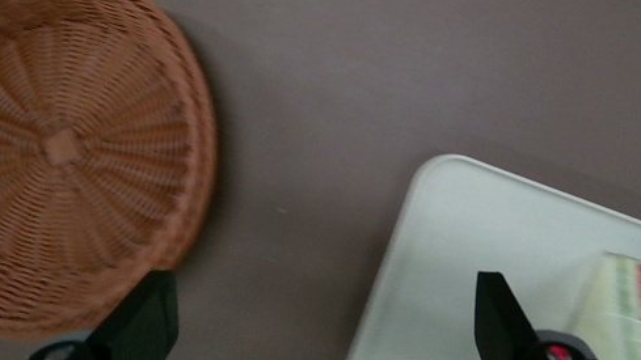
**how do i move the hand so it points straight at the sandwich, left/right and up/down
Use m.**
right: 0.203, then down: 0.121

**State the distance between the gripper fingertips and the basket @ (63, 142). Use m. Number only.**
0.368

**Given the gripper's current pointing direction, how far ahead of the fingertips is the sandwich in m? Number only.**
0.189

